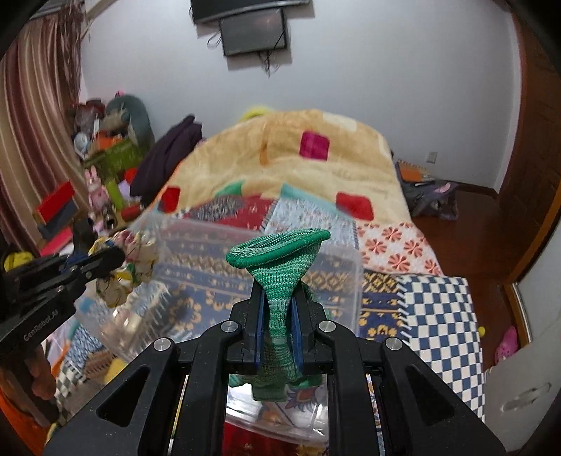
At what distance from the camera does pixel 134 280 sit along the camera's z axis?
0.172 m

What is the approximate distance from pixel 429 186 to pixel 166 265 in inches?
52.73

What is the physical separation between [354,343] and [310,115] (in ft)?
2.295

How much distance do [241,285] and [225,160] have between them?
0.498m

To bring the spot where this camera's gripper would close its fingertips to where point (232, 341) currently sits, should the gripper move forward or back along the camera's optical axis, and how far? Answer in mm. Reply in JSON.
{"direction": "back", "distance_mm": 60}

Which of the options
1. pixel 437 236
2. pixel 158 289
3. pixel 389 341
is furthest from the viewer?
pixel 437 236

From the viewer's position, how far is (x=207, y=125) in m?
1.409

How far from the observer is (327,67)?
3.325 feet

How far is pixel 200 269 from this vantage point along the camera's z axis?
0.880 ft

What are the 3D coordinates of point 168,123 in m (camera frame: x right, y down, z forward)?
(-0.839, -0.866, 1.416)

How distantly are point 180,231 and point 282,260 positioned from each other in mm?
235

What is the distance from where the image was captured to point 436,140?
1.149 metres

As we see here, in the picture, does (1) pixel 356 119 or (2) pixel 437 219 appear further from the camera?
(1) pixel 356 119

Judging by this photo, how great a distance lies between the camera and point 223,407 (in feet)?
0.147

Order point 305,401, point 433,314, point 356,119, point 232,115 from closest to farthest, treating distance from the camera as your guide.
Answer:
point 305,401 → point 433,314 → point 356,119 → point 232,115

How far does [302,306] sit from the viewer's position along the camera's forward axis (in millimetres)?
86

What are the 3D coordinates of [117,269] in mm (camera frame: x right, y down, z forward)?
(-141, 33, 156)

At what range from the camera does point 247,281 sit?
25.3 cm

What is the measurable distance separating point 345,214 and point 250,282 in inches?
10.83

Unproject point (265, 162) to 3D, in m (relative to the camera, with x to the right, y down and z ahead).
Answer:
(-0.024, -0.203, 0.603)

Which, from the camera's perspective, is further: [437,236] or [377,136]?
[437,236]

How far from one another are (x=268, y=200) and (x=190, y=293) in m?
0.239

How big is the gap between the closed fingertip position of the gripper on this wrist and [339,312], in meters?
0.119

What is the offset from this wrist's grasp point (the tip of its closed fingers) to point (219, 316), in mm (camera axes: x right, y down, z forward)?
(-60, 54, 87)

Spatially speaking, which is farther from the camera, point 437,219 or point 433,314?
point 437,219

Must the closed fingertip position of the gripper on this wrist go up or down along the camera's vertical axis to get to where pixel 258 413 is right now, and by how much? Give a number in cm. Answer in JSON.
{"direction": "down", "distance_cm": 12.0}

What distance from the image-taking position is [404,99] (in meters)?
1.032
